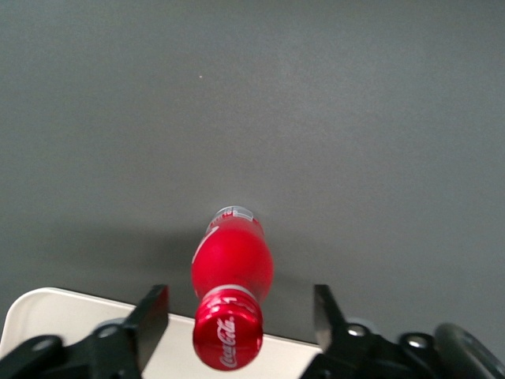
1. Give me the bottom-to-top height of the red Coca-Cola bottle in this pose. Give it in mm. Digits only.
180
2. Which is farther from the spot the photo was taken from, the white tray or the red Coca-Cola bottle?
white tray
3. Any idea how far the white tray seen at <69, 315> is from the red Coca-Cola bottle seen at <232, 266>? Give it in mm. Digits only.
222
